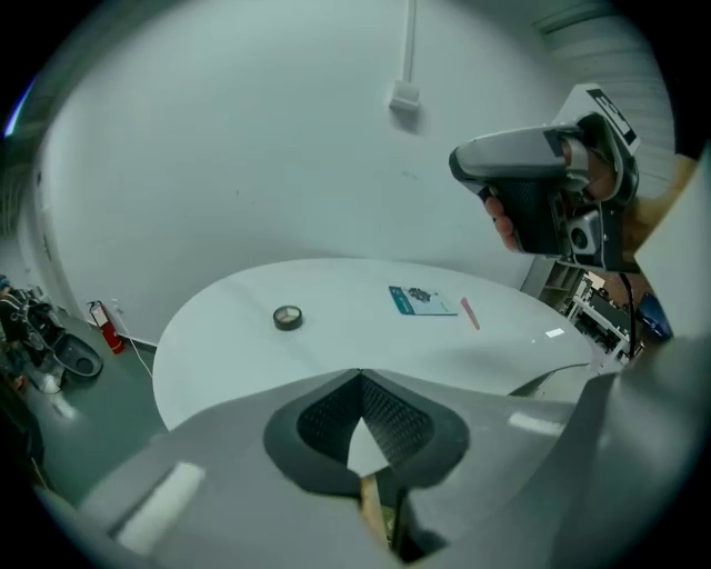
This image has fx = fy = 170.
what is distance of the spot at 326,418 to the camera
About 7 cm
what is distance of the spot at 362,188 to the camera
About 50 cm
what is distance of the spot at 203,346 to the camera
About 20 cm
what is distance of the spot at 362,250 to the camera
About 60 cm
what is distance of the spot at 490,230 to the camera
About 62 cm
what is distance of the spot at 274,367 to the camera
About 20 cm
